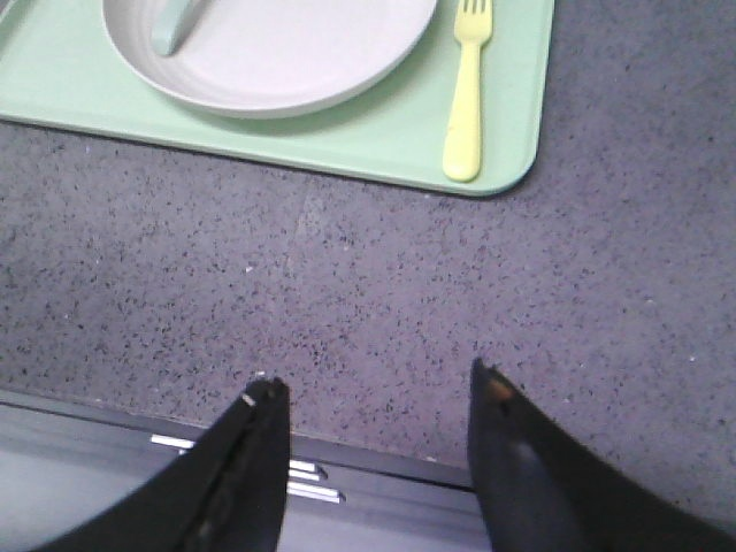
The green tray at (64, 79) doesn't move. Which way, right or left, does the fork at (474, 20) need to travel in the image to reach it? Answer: left
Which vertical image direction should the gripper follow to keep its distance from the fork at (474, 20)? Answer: down
